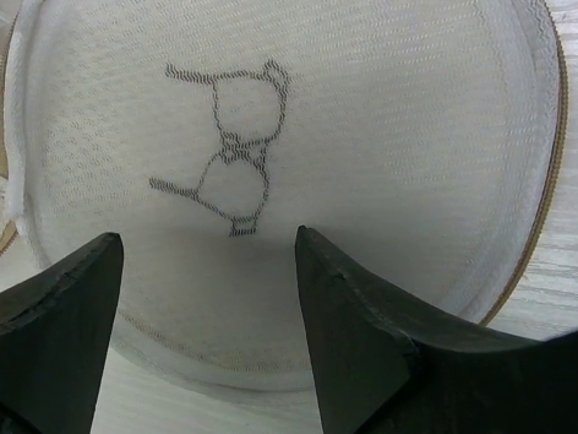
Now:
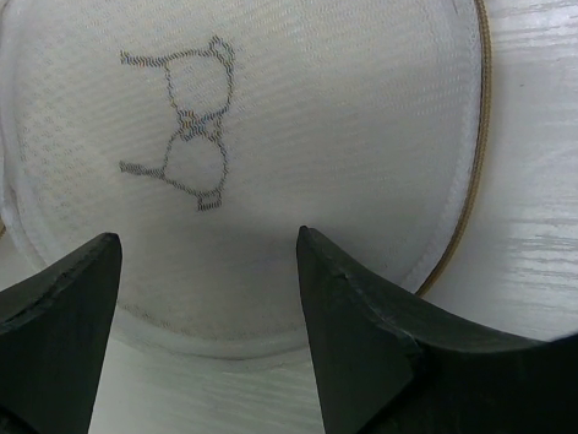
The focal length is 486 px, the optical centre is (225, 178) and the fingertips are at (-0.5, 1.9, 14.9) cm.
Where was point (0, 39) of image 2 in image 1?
[35, 36]
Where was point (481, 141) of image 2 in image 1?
[554, 164]
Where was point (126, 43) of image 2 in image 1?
[174, 56]
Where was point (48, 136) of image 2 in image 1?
[74, 143]
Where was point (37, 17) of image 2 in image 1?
[78, 17]
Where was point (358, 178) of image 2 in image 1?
[415, 206]
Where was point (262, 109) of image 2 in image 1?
[313, 141]
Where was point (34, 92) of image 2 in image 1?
[65, 95]
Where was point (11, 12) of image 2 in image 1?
[51, 9]
